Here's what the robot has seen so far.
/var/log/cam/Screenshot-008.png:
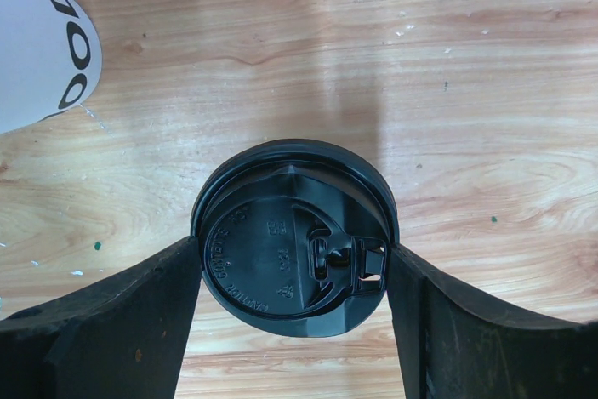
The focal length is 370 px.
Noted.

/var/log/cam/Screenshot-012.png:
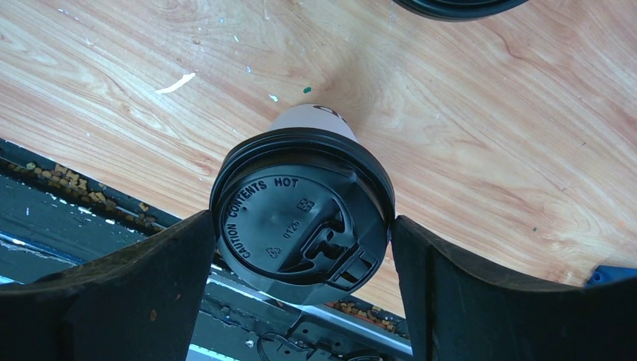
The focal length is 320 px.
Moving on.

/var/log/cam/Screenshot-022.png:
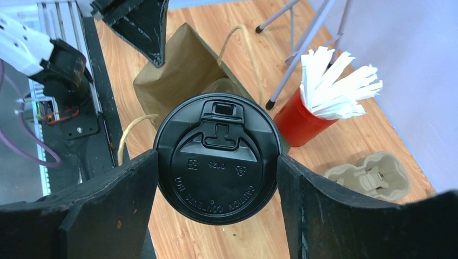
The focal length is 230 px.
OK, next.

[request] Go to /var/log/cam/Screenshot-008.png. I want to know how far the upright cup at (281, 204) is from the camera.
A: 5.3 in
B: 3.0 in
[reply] A: 5.3 in
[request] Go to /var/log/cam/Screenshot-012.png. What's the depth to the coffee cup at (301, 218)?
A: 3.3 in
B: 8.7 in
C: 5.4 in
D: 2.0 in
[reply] C: 5.4 in
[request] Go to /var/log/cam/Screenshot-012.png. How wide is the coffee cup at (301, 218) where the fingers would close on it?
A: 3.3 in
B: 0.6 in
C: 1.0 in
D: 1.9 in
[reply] A: 3.3 in
